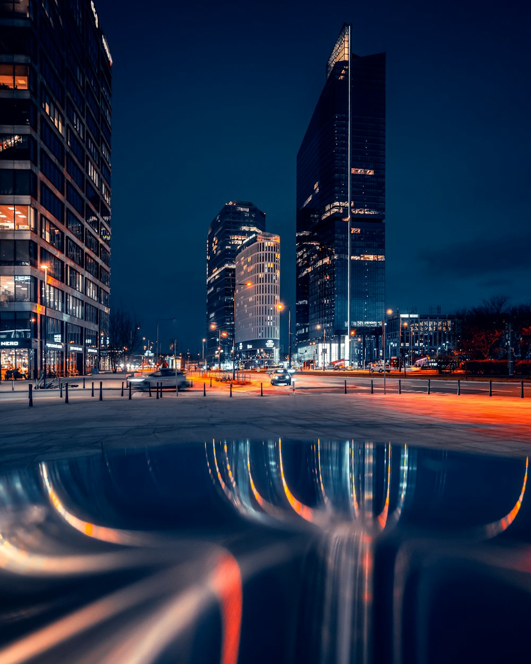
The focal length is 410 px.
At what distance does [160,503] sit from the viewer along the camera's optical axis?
6176mm

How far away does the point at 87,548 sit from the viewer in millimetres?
4719

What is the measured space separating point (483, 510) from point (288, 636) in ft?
12.8

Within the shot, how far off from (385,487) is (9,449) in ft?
29.5

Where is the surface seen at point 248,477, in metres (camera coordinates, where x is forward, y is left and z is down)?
(7.56, 0.32, 2.68)

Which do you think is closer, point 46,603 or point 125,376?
point 46,603

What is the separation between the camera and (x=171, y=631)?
3.21 metres

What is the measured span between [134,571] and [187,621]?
3.65ft

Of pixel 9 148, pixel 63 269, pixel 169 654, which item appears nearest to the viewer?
pixel 169 654

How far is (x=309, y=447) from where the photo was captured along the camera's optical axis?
404 inches

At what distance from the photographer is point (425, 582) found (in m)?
3.88

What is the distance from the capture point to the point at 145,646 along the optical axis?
10.0ft

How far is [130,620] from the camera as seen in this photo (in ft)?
11.1

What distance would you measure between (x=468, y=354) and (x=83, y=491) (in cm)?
7479

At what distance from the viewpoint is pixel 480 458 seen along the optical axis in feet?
28.8

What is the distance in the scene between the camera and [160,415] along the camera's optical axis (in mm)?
16781

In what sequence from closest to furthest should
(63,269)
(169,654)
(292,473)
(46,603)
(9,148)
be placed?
(169,654) → (46,603) → (292,473) → (9,148) → (63,269)

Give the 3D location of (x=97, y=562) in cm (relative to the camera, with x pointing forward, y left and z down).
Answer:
(441, 180, 247)

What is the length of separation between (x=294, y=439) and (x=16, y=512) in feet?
22.7

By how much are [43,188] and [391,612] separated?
63.5m

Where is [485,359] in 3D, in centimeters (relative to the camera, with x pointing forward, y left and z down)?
(6769, -3631, 451)

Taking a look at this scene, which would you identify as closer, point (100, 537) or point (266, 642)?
point (266, 642)

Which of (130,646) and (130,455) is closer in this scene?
(130,646)
